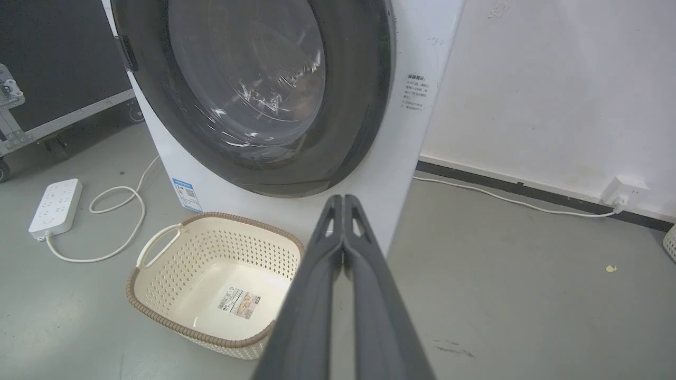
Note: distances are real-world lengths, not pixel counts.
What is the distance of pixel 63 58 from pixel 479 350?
1.52 meters

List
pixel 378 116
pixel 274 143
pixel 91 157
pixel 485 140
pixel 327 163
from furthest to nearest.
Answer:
1. pixel 91 157
2. pixel 485 140
3. pixel 274 143
4. pixel 327 163
5. pixel 378 116

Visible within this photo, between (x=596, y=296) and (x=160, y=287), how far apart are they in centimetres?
105.8

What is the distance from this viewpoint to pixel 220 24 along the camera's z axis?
1.393 feet

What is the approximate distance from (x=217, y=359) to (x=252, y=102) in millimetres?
511

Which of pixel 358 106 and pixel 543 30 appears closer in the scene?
pixel 358 106

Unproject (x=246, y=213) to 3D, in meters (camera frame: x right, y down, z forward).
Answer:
(-0.230, 0.064, 0.661)

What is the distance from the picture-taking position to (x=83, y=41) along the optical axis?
0.89 metres

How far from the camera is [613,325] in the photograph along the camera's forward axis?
579mm

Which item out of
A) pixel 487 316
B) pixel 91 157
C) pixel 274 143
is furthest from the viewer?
pixel 91 157

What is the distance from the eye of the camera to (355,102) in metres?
0.34

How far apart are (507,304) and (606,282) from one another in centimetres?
33.2

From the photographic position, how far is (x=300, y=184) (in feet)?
1.54

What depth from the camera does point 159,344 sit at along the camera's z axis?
0.51 meters

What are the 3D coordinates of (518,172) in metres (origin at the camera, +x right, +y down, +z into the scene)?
(0.640, -0.057, 0.888)

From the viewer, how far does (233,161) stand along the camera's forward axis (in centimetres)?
50.6

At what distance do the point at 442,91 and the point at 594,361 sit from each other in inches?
31.01

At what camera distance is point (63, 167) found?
949 millimetres

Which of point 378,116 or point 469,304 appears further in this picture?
point 469,304

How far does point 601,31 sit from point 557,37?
10.0 centimetres

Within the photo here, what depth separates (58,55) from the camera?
82.6cm

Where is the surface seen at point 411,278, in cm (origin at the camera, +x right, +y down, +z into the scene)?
(19.4, 23.5, 66.6)

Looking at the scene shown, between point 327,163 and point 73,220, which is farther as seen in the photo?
point 73,220
